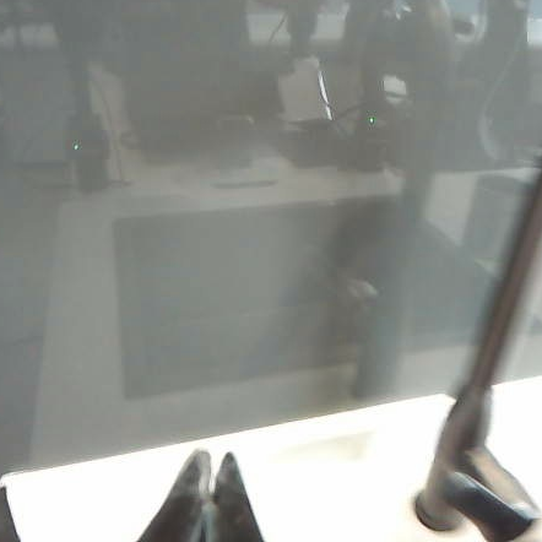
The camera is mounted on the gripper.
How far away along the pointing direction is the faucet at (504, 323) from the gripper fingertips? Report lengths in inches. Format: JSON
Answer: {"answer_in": 8.2}
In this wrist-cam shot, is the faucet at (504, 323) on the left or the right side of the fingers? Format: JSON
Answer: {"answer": "right"}
